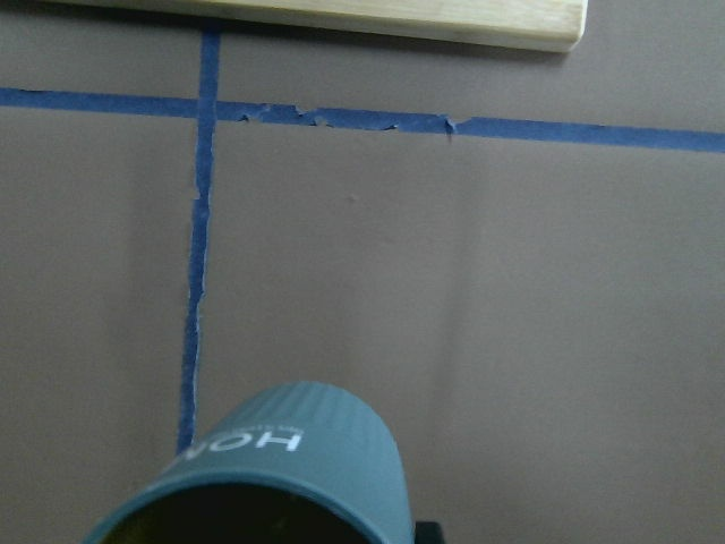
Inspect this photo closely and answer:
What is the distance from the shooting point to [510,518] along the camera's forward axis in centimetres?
27.5

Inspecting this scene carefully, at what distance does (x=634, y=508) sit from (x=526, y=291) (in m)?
0.127

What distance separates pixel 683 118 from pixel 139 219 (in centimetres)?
28.5

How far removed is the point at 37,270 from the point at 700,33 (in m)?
0.364

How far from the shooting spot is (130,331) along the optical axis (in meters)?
0.278

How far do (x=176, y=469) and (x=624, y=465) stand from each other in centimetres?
24.3

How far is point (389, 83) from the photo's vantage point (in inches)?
10.59

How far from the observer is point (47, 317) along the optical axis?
0.280 m

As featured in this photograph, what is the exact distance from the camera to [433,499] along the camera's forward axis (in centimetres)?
27.7

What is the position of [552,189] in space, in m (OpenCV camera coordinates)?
(0.096, -0.041, 0.268)

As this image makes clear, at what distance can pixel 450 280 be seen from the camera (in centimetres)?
27.2

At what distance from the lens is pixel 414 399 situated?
27.5cm

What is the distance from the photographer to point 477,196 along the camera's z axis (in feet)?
0.885

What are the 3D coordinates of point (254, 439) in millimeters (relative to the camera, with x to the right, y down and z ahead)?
(-26, 40, 125)

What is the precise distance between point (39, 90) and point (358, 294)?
200 mm

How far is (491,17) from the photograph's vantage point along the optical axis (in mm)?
253

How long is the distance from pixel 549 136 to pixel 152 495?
0.238 metres

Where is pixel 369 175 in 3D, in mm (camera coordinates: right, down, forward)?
(3, -49, 271)
